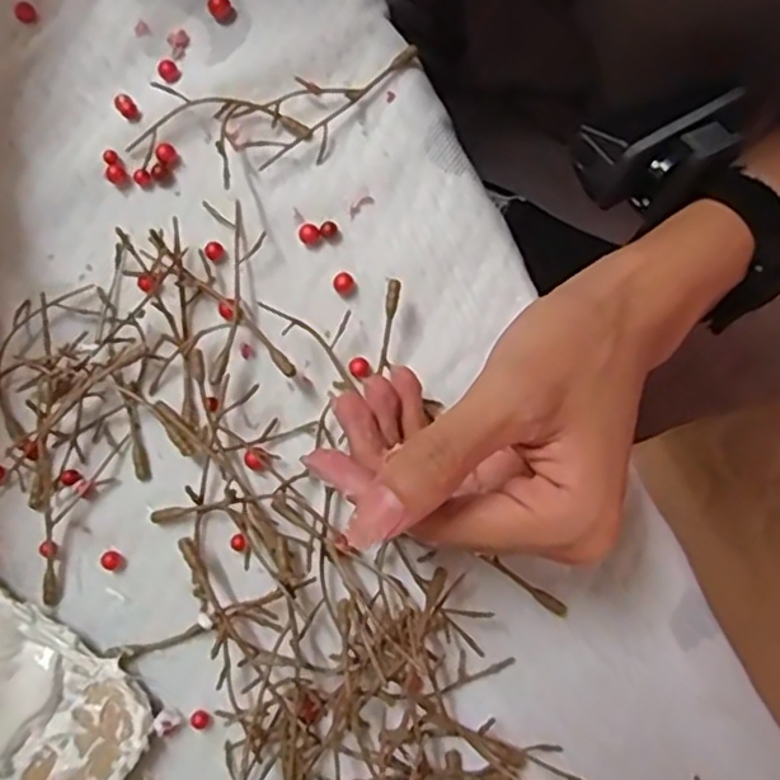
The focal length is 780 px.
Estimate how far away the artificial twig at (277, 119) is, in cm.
32.4
